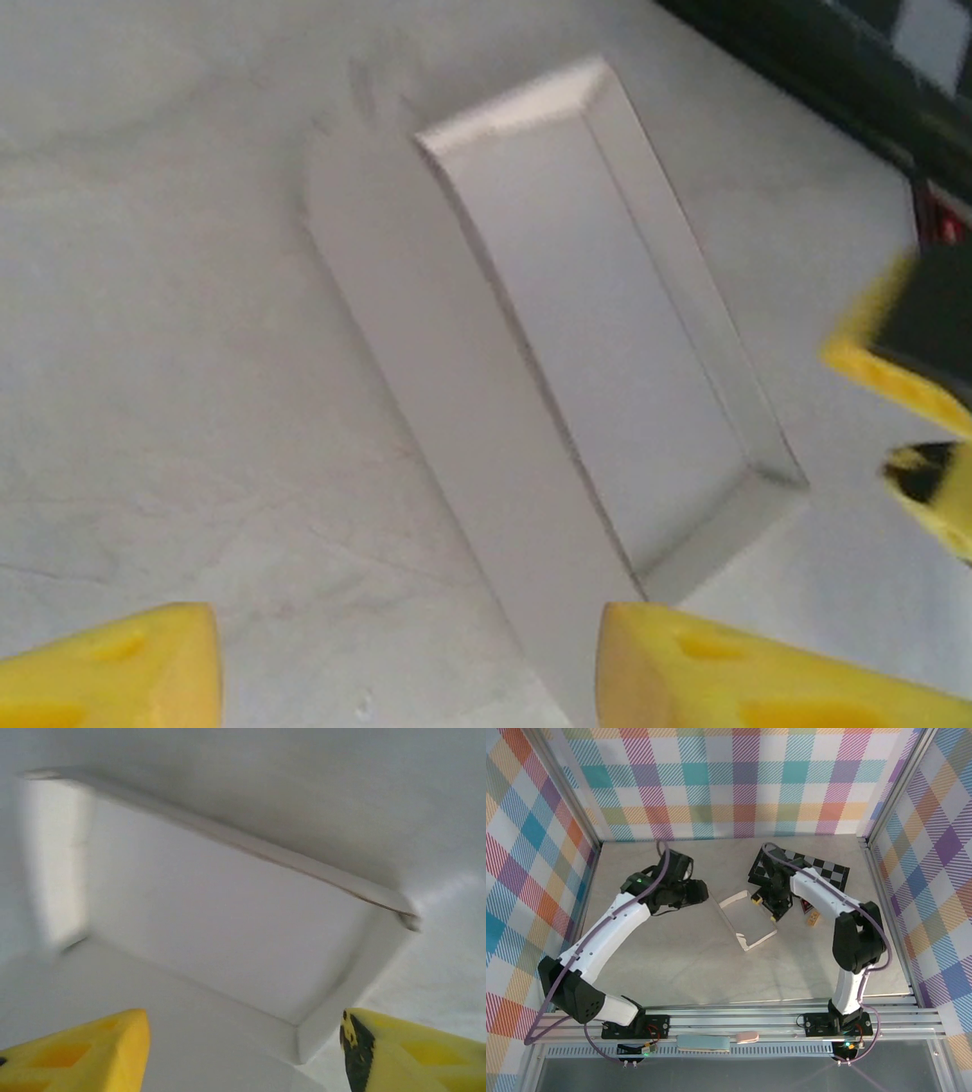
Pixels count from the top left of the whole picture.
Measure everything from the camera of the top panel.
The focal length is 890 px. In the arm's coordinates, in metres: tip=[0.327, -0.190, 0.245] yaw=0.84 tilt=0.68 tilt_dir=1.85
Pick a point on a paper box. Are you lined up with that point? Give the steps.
Paper box: at (607, 336)
Where the gripper would land, going straight down: (143, 489)
Gap right in the picture: about 0.184 m
Gap up in the picture: about 0.055 m
Picture right, in the arm's axes = (cos(yaw), sin(yaw)) = (cos(0.84), sin(0.84)) = (0.667, 0.745)
Picture up, in the arm's axes = (-sin(yaw), cos(yaw)) = (-0.745, 0.667)
Move = gap right * picture right + gap up * picture up = 0.184 * (0.667, 0.745) + 0.055 * (-0.745, 0.667) = (0.082, 0.174) m
Target = tip + move = (0.327, -0.190) + (0.082, 0.174) = (0.409, -0.016) m
Length of the move = sqrt(0.082^2 + 0.174^2) = 0.192 m
Lined up (within 0.02 m)? 0.192 >= 0.02, so no
